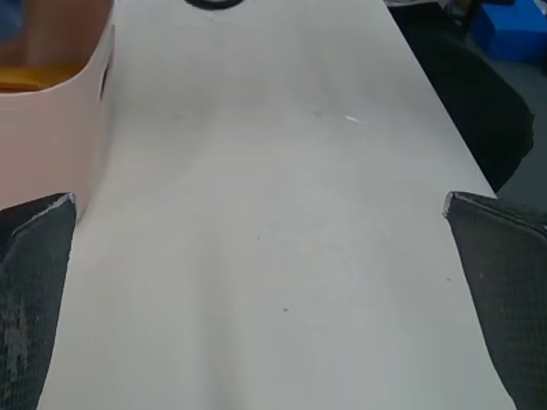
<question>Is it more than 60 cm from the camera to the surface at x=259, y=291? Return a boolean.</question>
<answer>False</answer>
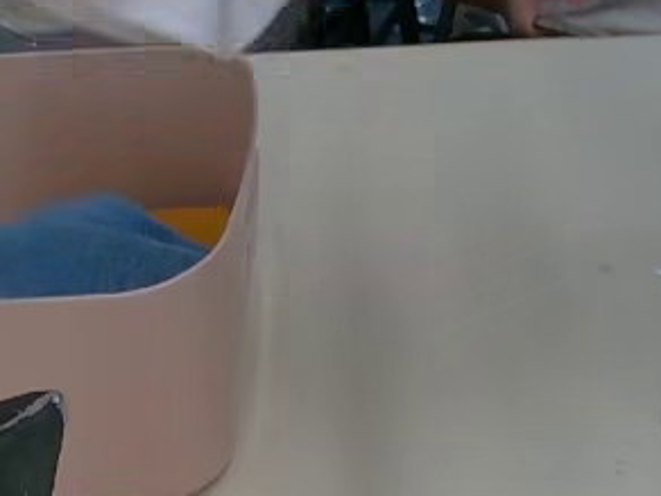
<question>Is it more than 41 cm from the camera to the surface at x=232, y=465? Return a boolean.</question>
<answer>False</answer>
